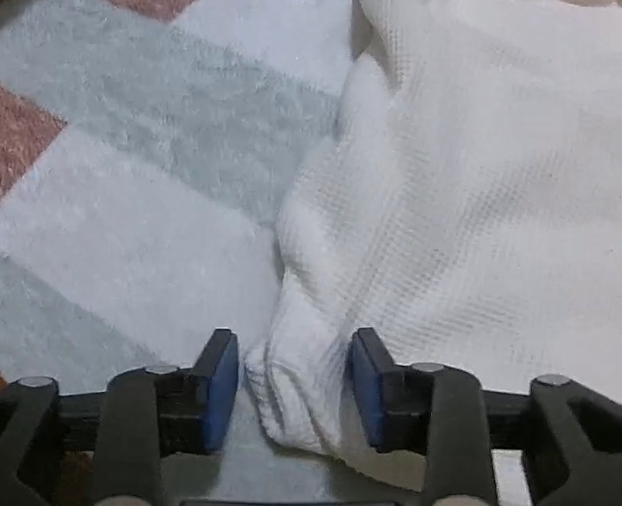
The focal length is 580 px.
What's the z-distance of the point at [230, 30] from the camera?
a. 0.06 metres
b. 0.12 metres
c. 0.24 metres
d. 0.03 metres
c. 0.24 metres

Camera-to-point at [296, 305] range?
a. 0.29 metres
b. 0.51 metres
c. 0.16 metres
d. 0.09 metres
c. 0.16 metres

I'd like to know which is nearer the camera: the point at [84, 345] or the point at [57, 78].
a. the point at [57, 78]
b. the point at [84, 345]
b. the point at [84, 345]

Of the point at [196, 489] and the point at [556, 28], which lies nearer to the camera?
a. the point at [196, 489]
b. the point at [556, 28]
a. the point at [196, 489]

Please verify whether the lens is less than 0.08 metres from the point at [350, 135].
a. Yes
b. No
b. No

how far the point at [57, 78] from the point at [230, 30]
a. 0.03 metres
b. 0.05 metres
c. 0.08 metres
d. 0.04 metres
c. 0.08 metres

